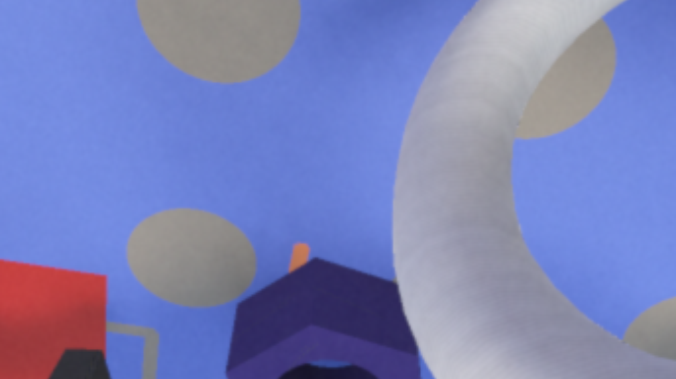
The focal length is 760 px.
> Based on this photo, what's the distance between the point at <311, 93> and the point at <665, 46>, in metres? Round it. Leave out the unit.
0.05
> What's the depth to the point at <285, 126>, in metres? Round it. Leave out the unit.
0.12
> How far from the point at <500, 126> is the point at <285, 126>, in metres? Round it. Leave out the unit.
0.06
